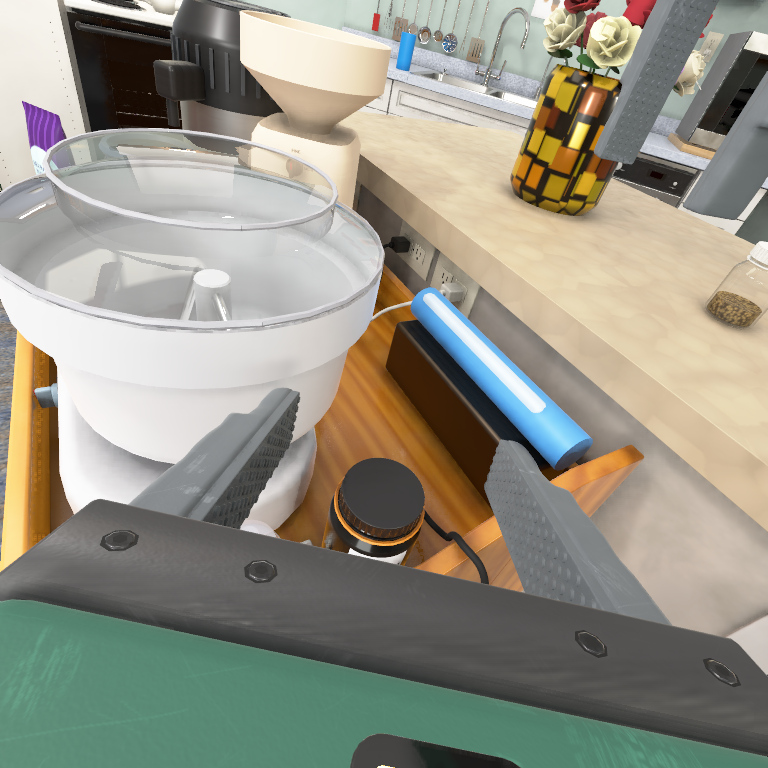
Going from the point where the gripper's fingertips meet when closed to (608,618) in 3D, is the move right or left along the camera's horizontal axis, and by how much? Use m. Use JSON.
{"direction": "right", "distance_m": 0.033}

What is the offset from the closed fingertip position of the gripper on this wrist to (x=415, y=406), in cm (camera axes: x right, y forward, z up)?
(4.3, 46.7, -0.9)

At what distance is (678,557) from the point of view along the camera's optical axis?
0.49 m

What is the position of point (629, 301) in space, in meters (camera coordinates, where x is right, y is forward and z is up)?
(0.319, 0.567, 0.107)

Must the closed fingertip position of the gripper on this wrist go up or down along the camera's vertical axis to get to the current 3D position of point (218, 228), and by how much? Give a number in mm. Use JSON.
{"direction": "up", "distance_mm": 119}

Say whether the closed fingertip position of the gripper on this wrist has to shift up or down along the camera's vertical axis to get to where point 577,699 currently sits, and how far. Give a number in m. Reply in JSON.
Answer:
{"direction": "down", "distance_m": 0.016}

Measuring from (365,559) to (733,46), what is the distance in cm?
287.3

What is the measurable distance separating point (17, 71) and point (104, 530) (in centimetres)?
263.9

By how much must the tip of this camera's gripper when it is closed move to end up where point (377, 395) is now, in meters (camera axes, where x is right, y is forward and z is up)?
(-0.014, 0.481, 0.007)

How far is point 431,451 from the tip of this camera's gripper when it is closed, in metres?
0.43

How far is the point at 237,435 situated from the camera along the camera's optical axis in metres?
0.13

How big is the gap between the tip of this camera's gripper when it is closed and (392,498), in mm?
221

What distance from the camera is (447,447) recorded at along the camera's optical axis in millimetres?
598

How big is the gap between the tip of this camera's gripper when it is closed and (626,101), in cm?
23.4

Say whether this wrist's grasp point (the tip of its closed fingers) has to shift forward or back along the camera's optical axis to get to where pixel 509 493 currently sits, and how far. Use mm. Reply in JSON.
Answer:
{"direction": "back", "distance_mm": 26}

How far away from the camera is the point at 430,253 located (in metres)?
0.77

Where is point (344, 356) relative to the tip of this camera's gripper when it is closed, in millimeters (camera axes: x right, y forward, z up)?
(-42, 228, 50)

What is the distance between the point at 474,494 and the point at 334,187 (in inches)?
15.59

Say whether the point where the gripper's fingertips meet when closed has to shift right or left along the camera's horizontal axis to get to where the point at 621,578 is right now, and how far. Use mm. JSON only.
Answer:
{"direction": "right", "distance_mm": 52}

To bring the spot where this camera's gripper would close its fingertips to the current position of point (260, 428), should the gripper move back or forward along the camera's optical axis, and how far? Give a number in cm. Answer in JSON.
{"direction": "back", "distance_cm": 4.7}
